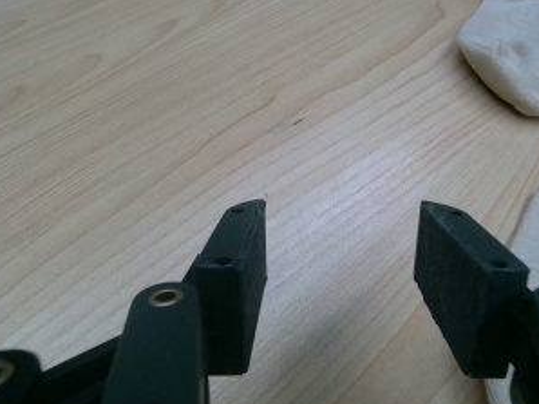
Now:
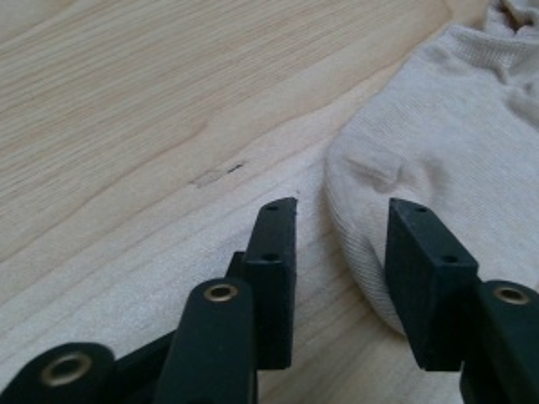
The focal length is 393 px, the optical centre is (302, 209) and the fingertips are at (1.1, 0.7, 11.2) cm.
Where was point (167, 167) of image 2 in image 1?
[251, 124]
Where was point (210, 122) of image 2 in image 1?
[277, 95]
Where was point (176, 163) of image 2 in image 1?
[257, 122]
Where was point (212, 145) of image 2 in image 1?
[280, 109]
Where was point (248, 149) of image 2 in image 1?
[305, 110]
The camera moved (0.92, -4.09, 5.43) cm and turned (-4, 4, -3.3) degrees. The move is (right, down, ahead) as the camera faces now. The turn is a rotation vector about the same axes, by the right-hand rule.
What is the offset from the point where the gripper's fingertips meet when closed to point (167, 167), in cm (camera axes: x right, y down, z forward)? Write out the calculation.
Match in image 1: (251, 124)
Lens distortion: small
Without the rotation = (251, 124) rotated by (4, -4, 3.3) degrees = (228, 90)
Parallax in y = 90 - 167 = -77 px
Pixels from centre = 90 - 209 = -119 px
Depth = (focal length · move down - pixels from centre · move ahead) / parallax = (393 · (-4.09) - (-119) · 5.43) / (-77) = (-1607.37 - (-646.17)) / (-77) = -961.2 / (-77) = 12.5 cm
Right of the camera = (x - centre x) · depth / focal length = (167 - 302) · 12.5 / 393 = -4.3 cm
Down from the camera = (y - centre y) · depth / focal length = (167 - 209) · 12.5 / 393 = -1.3 cm
Offset = (right, down, depth) - fingertips = (-4.3, -1.3, 12.5) - (1.1, 0.7, 11.2) = (-5.4, -2.0, 1.3) cm
If I closed now, would that point be between the fingertips? no
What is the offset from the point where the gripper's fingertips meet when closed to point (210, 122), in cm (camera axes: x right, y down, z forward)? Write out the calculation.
Match in image 1: (277, 95)
Lens distortion: small
Without the rotation = (277, 95) rotated by (4, -4, 3.3) degrees = (256, 62)
Parallax in y = 62 - 122 = -60 px
Pixels from centre = 62 - 209 = -147 px
Depth = (focal length · move down - pixels from centre · move ahead) / parallax = (393 · (-4.09) - (-147) · 5.43) / (-60) = (-1607.37 - (-798.21)) / (-60) = -809.16 / (-60) = 13.5 cm
Right of the camera = (x - centre x) · depth / focal length = (210 - 302) · 13.5 / 393 = -3.2 cm
Down from the camera = (y - centre y) · depth / focal length = (122 - 209) · 13.5 / 393 = -3.0 cm
Offset = (right, down, depth) - fingertips = (-3.2, -3.0, 13.5) - (1.1, 0.7, 11.2) = (-4.3, -3.7, 2.3) cm
If I closed now, would that point be between the fingertips? no
